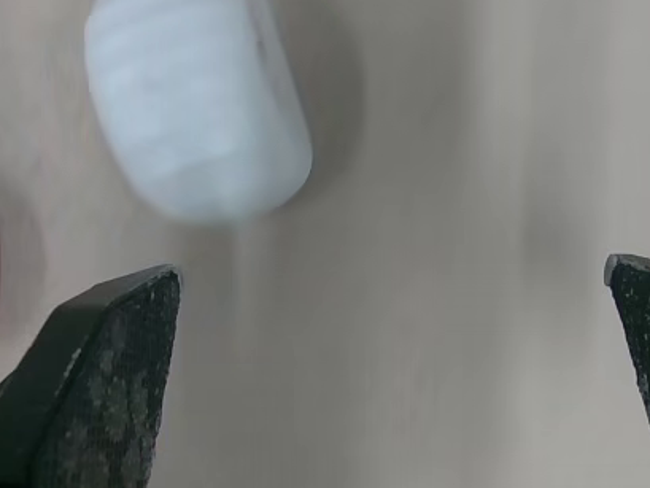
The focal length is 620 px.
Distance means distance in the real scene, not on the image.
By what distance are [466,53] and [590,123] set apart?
0.032 m

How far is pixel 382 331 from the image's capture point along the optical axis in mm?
152

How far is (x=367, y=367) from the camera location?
15.4cm

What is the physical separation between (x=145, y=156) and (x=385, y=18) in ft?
0.211

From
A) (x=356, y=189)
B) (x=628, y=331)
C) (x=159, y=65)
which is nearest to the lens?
(x=628, y=331)

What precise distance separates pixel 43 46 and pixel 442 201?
0.366ft

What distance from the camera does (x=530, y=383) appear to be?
14.4cm

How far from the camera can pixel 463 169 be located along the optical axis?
0.474ft

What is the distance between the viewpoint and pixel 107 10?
12.9 centimetres

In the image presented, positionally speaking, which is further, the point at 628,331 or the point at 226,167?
the point at 226,167

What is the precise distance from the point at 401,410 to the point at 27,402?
4.19 inches

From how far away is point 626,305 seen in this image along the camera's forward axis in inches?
3.68

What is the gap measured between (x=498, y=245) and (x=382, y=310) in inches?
1.25

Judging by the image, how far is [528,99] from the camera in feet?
0.459

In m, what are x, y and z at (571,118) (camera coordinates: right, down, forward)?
(0.056, -0.029, 0.138)

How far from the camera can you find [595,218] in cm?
13.8

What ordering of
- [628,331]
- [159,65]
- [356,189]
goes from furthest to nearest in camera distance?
[356,189] > [159,65] > [628,331]

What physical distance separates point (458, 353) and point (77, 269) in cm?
10.1

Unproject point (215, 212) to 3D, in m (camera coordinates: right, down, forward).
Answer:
(-0.024, -0.007, 0.137)

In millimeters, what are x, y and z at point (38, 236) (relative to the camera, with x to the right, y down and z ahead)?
(-77, -2, 169)

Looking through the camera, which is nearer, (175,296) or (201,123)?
(175,296)

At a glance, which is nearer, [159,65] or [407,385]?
[159,65]

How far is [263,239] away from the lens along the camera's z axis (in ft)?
0.509
